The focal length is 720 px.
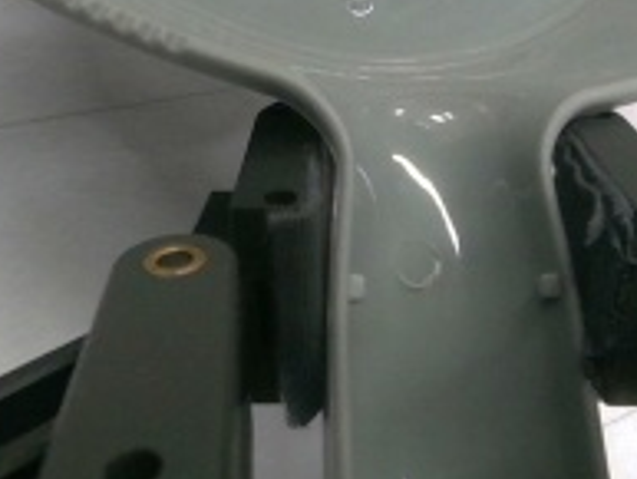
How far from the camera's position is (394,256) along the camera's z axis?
0.09 meters

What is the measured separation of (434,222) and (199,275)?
31mm

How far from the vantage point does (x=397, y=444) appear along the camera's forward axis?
0.08m

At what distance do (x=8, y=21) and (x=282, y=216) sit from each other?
0.10 metres

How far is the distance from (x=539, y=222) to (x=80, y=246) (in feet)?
0.28

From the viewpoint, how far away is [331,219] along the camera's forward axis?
84 millimetres

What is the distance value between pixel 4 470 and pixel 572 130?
72mm

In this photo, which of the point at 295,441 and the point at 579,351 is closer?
the point at 579,351

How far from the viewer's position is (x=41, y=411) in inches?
2.80

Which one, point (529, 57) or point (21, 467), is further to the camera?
point (529, 57)

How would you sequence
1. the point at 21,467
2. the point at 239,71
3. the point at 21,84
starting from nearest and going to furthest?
the point at 21,467 < the point at 239,71 < the point at 21,84

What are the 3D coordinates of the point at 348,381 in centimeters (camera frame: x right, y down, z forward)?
(0.3, 1.6, 7.9)

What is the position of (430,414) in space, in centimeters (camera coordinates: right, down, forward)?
(1.2, 1.9, 7.8)

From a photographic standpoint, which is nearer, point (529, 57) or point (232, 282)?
point (232, 282)

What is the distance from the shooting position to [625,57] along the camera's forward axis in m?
0.10

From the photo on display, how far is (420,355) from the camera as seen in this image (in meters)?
0.08

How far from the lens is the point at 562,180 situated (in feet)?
0.29

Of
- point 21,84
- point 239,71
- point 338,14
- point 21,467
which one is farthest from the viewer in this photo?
point 21,84

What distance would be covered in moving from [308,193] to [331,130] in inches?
0.46

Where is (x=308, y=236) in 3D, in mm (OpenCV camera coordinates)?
(-1, 0, 76)

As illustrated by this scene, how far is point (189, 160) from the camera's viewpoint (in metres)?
0.14

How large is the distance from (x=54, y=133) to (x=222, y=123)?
0.104 ft

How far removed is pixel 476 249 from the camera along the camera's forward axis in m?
0.09
